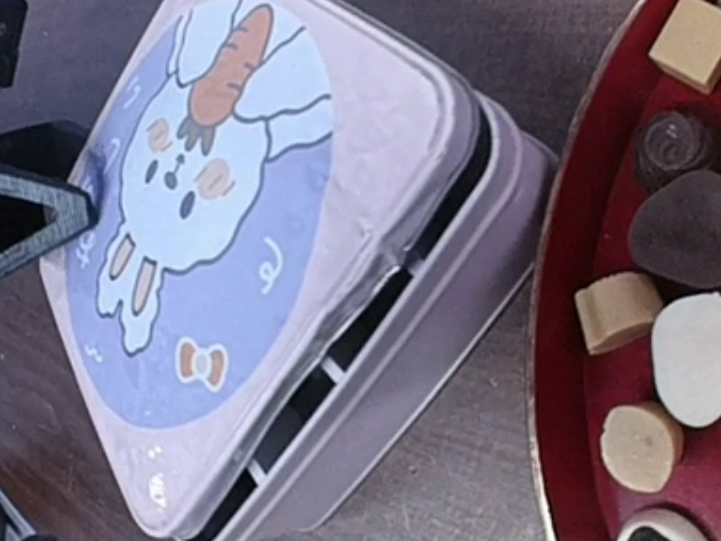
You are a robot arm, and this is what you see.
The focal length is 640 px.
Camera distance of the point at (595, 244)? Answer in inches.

That's 7.4 in.

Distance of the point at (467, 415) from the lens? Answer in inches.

Its depth is about 8.4 in.

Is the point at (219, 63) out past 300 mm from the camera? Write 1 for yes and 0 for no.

0

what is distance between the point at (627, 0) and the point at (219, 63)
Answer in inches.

Looks like 5.8 in.

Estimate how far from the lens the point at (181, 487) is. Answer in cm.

Roughly 19.1 cm.

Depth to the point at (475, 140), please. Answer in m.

About 0.159 m from the camera.

